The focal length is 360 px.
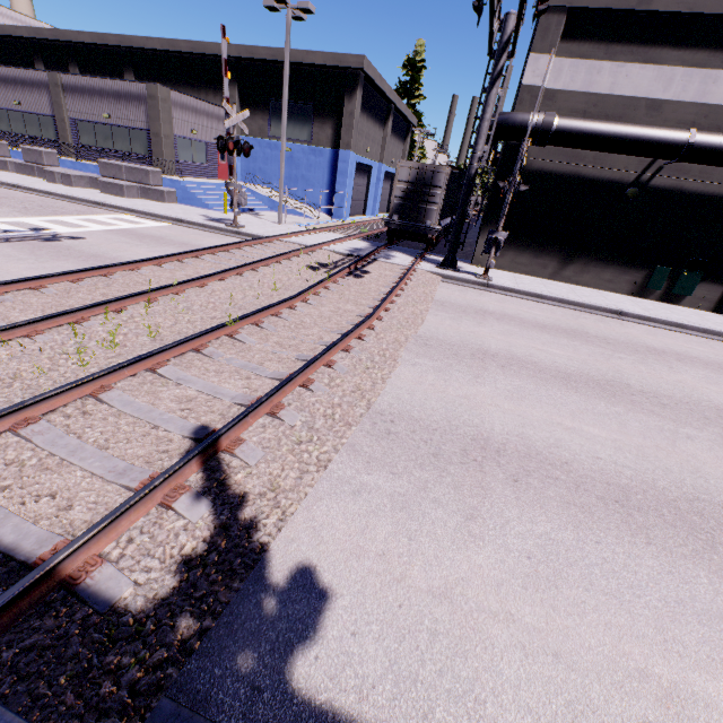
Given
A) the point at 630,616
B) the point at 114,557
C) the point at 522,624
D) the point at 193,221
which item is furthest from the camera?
the point at 193,221

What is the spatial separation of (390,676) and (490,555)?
155cm

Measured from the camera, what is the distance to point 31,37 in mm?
31469

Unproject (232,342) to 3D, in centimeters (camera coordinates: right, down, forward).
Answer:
(-244, -35, 682)

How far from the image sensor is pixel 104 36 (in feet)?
96.5

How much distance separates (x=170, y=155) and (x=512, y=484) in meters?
28.9

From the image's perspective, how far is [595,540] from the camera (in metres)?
4.04

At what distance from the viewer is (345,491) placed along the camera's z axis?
163 inches

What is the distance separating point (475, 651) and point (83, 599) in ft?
9.70

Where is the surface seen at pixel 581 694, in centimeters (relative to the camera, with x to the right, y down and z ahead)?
(165, 250, 271)

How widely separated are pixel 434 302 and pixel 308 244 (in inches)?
295

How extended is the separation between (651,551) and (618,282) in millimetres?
16597

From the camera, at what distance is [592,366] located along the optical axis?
28.9 ft

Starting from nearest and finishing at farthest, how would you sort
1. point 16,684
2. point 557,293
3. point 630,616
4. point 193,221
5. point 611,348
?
point 16,684 → point 630,616 → point 611,348 → point 557,293 → point 193,221

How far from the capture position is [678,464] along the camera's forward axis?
5598 mm

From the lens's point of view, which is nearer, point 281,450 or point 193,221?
point 281,450

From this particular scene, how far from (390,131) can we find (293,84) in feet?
38.3

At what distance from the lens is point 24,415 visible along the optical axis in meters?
4.05

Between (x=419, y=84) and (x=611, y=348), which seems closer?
(x=611, y=348)

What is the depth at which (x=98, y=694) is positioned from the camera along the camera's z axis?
2232 millimetres

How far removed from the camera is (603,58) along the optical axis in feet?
46.3

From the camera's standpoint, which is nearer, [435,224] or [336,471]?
[336,471]

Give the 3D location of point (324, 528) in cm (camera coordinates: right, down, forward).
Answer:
(-37, 169, 367)
